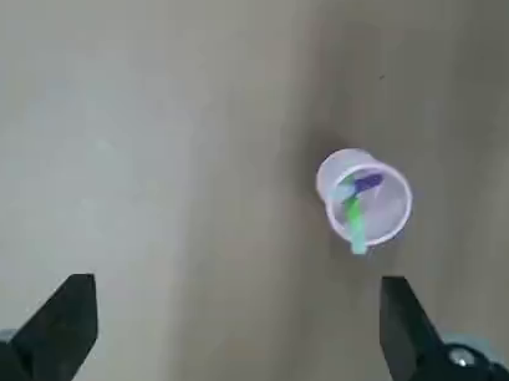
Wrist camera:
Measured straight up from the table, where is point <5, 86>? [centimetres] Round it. 0 cm.
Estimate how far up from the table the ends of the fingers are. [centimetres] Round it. 44 cm.
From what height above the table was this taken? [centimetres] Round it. 58 cm.
